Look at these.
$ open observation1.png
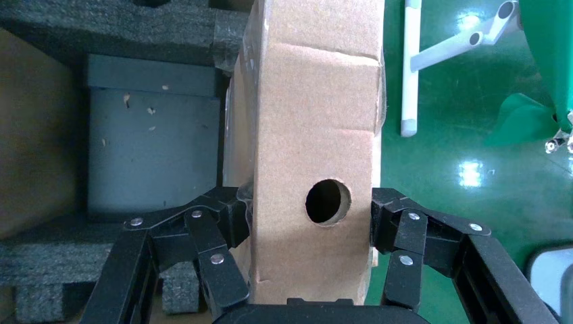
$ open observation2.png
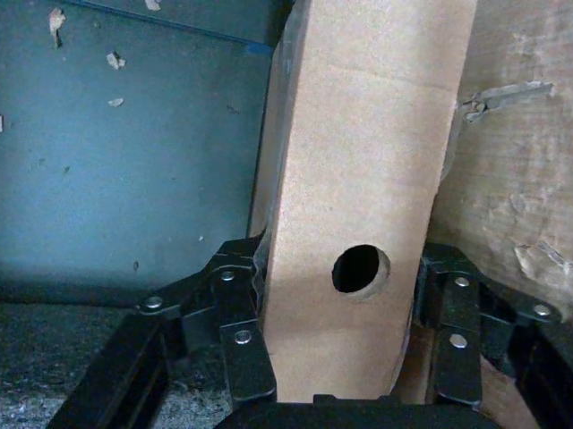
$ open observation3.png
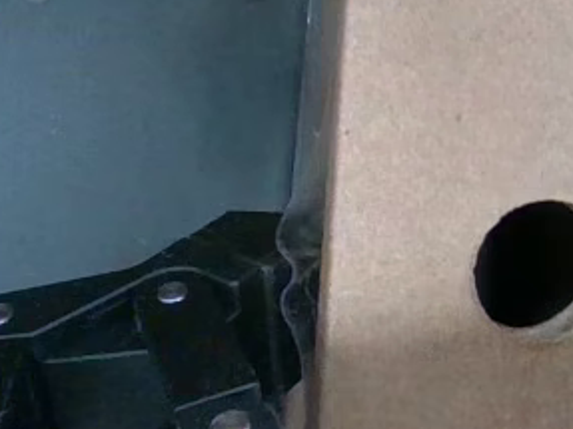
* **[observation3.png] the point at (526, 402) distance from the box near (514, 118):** 40 millimeters
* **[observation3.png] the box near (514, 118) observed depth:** 114 millimeters
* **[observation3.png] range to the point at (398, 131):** 114 millimeters
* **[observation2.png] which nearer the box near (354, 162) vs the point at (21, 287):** the box near (354, 162)
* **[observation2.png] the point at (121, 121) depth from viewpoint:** 250 millimeters
